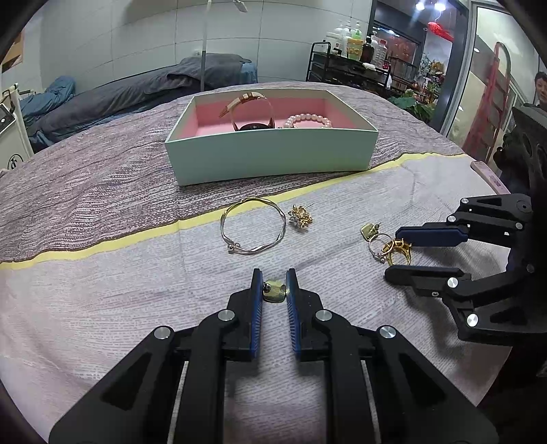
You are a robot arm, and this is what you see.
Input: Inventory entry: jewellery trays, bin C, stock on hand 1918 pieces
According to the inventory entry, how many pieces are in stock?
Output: 1918 pieces
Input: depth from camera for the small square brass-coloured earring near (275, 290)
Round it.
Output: 12 centimetres.
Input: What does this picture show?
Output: A black gripper holds a small shiny piece over a grey textured surface, with other jewellery-like items, an open box and a second black gripper nearby.
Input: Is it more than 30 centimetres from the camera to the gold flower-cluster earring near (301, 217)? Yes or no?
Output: No.
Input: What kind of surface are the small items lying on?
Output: They are on a grey, textured, cloth-like surface with a yellow stripe.
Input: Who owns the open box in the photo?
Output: The photo can't tell us who owns it.
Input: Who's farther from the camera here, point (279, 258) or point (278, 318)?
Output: Point (279, 258).
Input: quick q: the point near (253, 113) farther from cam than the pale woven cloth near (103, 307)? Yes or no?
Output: Yes.
